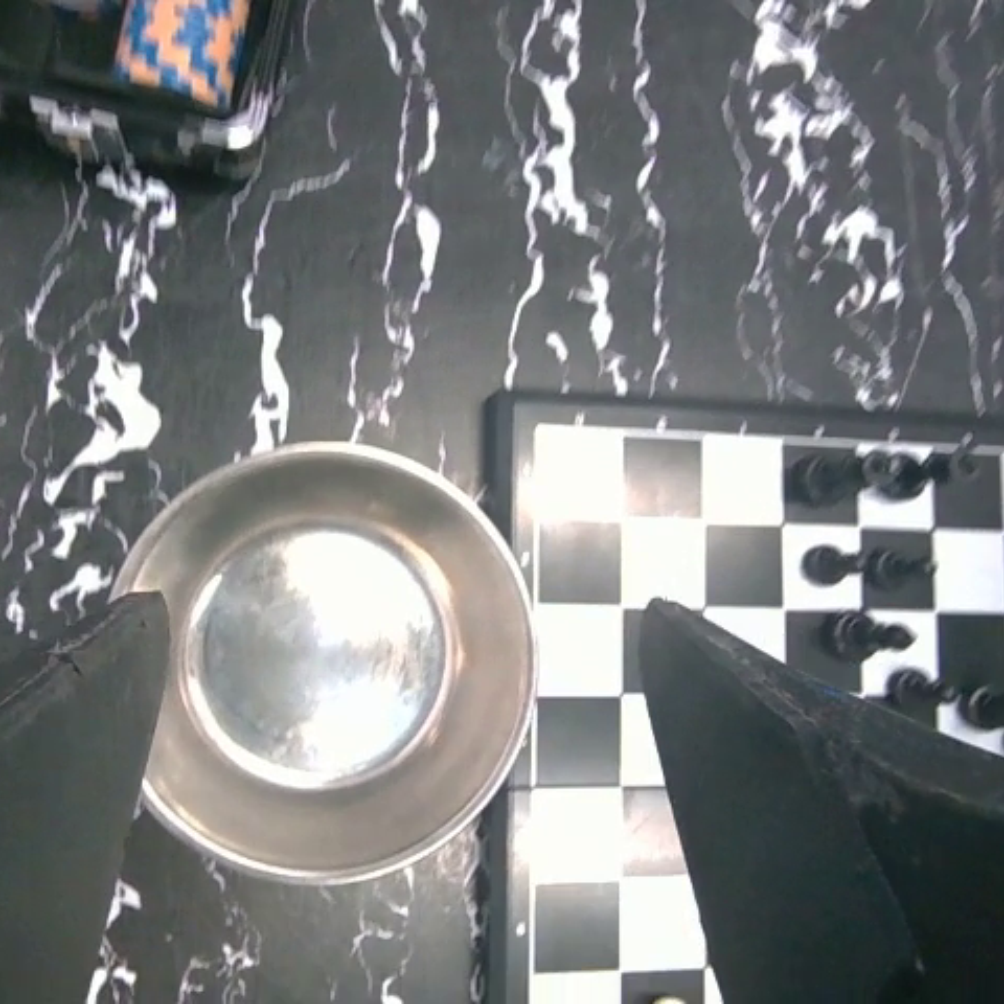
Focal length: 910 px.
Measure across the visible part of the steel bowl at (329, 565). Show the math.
Real size ≈ 13.8 cm
Edge pixels: (301, 446), (360, 878)
Apparent size = √((360 - 301)² + (878 - 446)²) = 436 px
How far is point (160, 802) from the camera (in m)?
0.281
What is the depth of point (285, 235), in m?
0.338
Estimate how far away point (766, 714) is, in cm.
9.8
